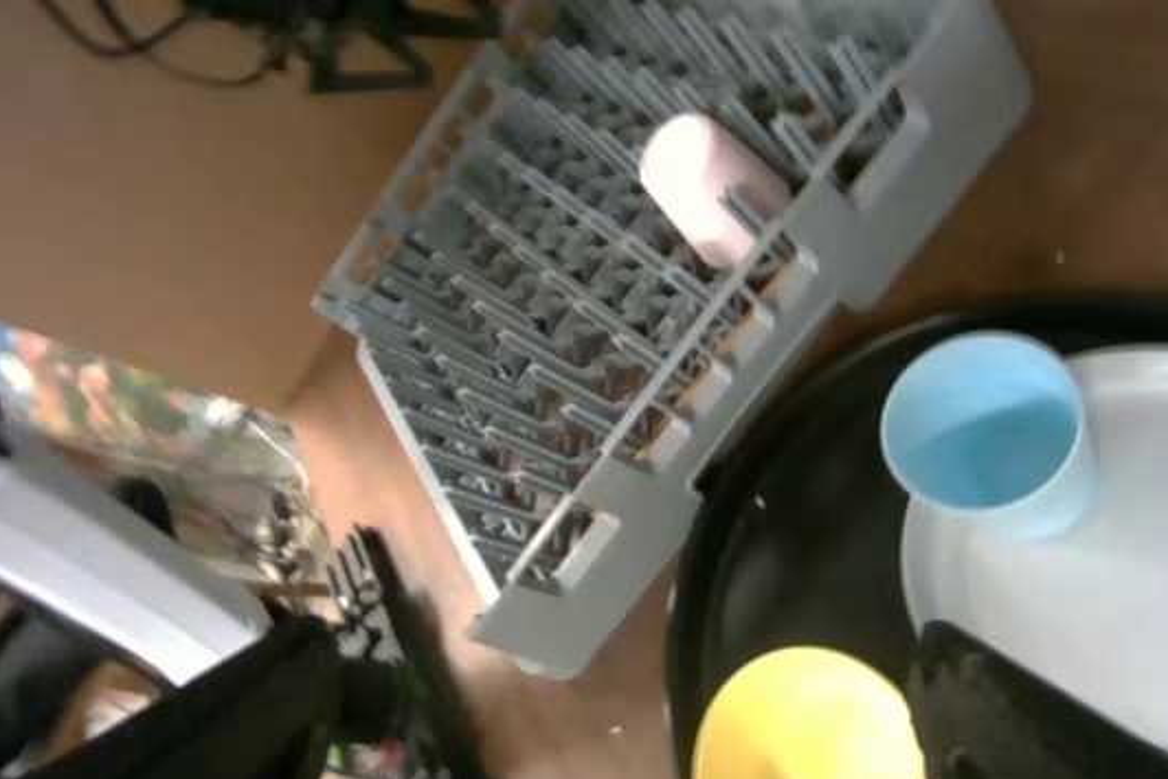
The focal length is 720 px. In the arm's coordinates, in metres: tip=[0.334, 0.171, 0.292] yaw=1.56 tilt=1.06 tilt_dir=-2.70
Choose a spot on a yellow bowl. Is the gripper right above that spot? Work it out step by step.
Yellow bowl: pixel (809, 727)
Spot straight below the gripper: (1050, 726)
Error right in the image ≈ -0.110 m
Error up in the image ≈ 0.001 m
Image right, in the arm's axes = (cos(yaw), sin(yaw)) = (cos(1.56), sin(1.56)) = (0.011, 1.000)
Image up, in the arm's axes = (-sin(yaw), cos(yaw)) = (-1.000, 0.011)
Move = error right * image right + error up * image up = -0.110 * (0.011, 1.000) + 0.001 * (-1.000, 0.011) = (-0.002, -0.110) m
New position = tip + move = (0.334, 0.171) + (-0.002, -0.110) = (0.332, 0.061) m
Length of the move = sqrt((-0.002)^2 + (-0.110)^2) = 0.110 m
Lined up (within 0.02 m)? 0.110 >= 0.02, so no
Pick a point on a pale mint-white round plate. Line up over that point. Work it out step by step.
Pale mint-white round plate: pixel (1155, 606)
Spot straight below the gripper: (1050, 726)
Error right in the image ≈ 0.052 m
Error up in the image ≈ 0.045 m
Image right, in the arm's axes = (cos(yaw), sin(yaw)) = (cos(1.56), sin(1.56)) = (0.011, 1.000)
Image up, in the arm's axes = (-sin(yaw), cos(yaw)) = (-1.000, 0.011)
Move = error right * image right + error up * image up = 0.052 * (0.011, 1.000) + 0.045 * (-1.000, 0.011) = (-0.044, 0.052) m
New position = tip + move = (0.334, 0.171) + (-0.044, 0.052) = (0.290, 0.223) m
Length of the move = sqrt((-0.044)^2 + 0.052^2) = 0.068 m
Already lined up (within 0.02 m)? 0.068 >= 0.02, so no
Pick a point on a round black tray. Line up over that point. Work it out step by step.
Round black tray: pixel (789, 560)
Spot straight below the gripper: (1050, 726)
Error right in the image ≈ -0.116 m
Error up in the image ≈ 0.090 m
Image right, in the arm's axes = (cos(yaw), sin(yaw)) = (cos(1.56), sin(1.56)) = (0.011, 1.000)
Image up, in the arm's axes = (-sin(yaw), cos(yaw)) = (-1.000, 0.011)
Move = error right * image right + error up * image up = -0.116 * (0.011, 1.000) + 0.090 * (-1.000, 0.011) = (-0.091, -0.115) m
New position = tip + move = (0.334, 0.171) + (-0.091, -0.115) = (0.243, 0.056) m
Length of the move = sqrt((-0.091)^2 + (-0.115)^2) = 0.147 m
Already lined up (within 0.02 m)? 0.147 >= 0.02, so no
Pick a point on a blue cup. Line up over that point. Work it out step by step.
Blue cup: pixel (984, 426)
Spot straight below the gripper: (1050, 726)
Error right in the image ≈ 0.008 m, ignoring height (the point only appears left of the landing spot because of the viewpoint)
Error up in the image ≈ 0.128 m
Image right, in the arm's axes = (cos(yaw), sin(yaw)) = (cos(1.56), sin(1.56)) = (0.011, 1.000)
Image up, in the arm's axes = (-sin(yaw), cos(yaw)) = (-1.000, 0.011)
Move = error right * image right + error up * image up = 0.008 * (0.011, 1.000) + 0.128 * (-1.000, 0.011) = (-0.128, 0.009) m
New position = tip + move = (0.334, 0.171) + (-0.128, 0.009) = (0.206, 0.180) m
Length of the move = sqrt((-0.128)^2 + 0.009^2) = 0.128 m
Already lined up (within 0.02 m)? 0.128 >= 0.02, so no
